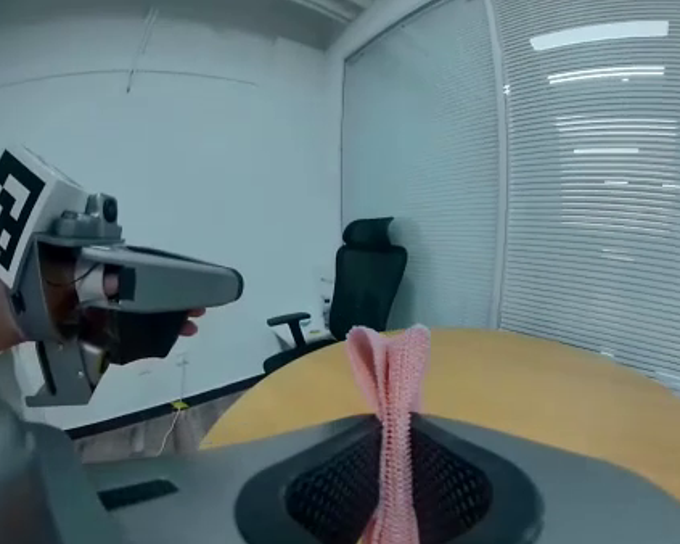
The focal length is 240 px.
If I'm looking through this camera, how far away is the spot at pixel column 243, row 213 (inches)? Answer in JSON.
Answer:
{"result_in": 63.1}
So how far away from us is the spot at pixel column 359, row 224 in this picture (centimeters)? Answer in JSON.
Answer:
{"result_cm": 136.2}
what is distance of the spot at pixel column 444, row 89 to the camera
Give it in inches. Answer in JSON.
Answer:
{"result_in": 37.4}
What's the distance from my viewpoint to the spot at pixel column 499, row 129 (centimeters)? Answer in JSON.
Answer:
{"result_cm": 75.4}
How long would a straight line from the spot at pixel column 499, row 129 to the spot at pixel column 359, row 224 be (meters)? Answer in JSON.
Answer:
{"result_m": 0.837}
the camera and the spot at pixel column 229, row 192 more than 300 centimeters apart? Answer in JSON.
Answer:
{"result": false}
